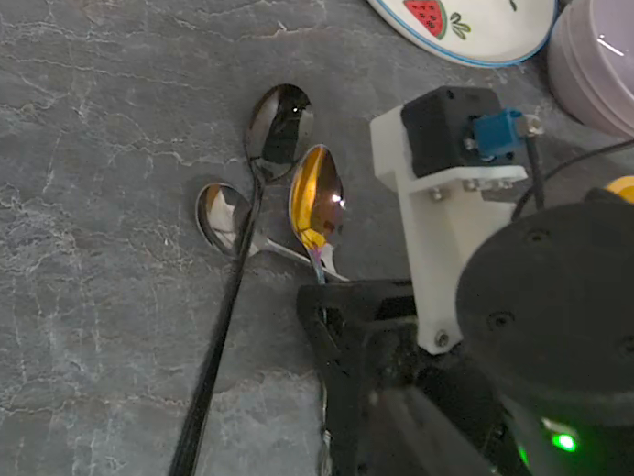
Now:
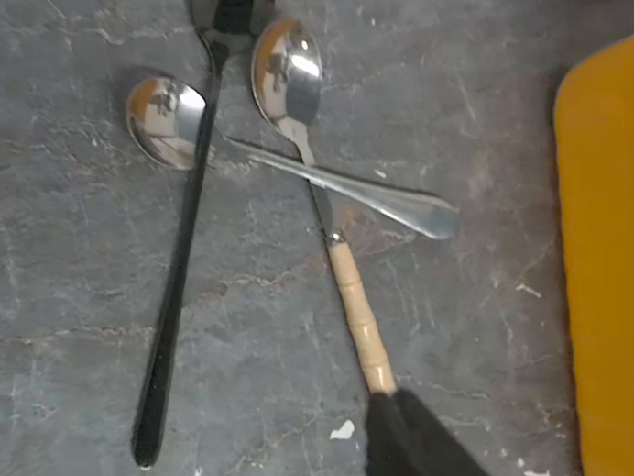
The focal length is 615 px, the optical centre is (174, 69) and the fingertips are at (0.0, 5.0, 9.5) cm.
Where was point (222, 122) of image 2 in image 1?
[262, 239]
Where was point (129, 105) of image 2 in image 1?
[199, 206]
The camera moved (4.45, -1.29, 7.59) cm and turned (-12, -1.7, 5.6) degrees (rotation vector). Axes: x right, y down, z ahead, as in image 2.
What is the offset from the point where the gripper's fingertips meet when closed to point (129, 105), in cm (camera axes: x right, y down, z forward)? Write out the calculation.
In image 1: (199, 206)
Lens distortion: small
With the camera's turn undone = (199, 206) rotated by (12, 1.7, -5.6) degrees = (223, 71)
Disparity in x = 223 - 129 = 94 px
Pixels from centre = 223 - 174 = 49 px
Depth = (focal length · move right - pixels from centre · move ahead) / disparity = (615 · 4.45 - 49 · 7.59) / 94 = (2736.75 - 371.91) / 94 = 2364.84 / 94 = 25.2 cm
Right of the camera = (x - centre x) · depth / focal length = (129 - 174) · 25.2 / 615 = -1.8 cm
Down from the camera = (y - centre y) · depth / focal length = (105 - 69) · 25.2 / 615 = 1.5 cm
From the fingertips = (right, down, depth) - fingertips = (-1.8, 1.5, 25.2) - (0.0, 5.0, 9.5) = (-1.8, -3.5, 15.7) cm
Is that point where the fingertips would close? no
